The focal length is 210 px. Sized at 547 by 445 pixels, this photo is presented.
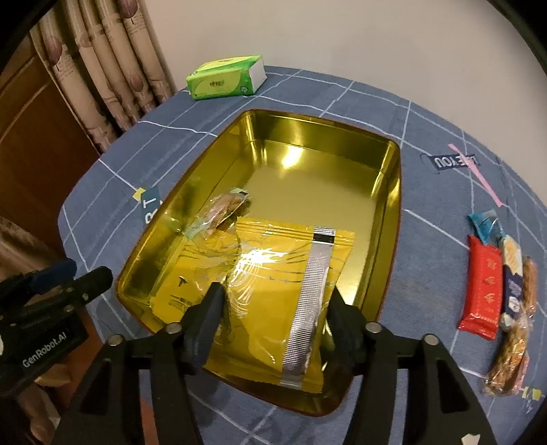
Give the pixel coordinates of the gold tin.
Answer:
(390, 192)

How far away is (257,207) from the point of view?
205mm

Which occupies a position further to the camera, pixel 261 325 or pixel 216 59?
pixel 216 59

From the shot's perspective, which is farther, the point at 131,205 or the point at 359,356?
the point at 131,205

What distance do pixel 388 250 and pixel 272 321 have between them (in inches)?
3.67

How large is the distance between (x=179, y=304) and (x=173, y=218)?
75 mm

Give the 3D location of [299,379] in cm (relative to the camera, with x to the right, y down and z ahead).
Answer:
(1.4, 7.7, 9.1)

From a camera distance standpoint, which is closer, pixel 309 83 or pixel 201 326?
pixel 201 326

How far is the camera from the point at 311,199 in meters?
0.203

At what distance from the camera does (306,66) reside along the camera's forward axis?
37.3 centimetres

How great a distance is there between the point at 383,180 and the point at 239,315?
0.200 meters

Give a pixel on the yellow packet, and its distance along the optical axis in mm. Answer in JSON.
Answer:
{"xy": [284, 301], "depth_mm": 105}

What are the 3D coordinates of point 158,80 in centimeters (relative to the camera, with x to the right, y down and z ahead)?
(-45.6, -61.0, 58.9)

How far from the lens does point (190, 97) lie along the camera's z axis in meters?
0.368

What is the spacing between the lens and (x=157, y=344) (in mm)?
63

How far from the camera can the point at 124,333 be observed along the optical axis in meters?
0.154

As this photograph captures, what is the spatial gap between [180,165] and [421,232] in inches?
11.58

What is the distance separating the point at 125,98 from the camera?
1.767 ft

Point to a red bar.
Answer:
(484,288)

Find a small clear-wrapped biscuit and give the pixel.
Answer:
(222, 212)

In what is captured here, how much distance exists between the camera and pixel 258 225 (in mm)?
131
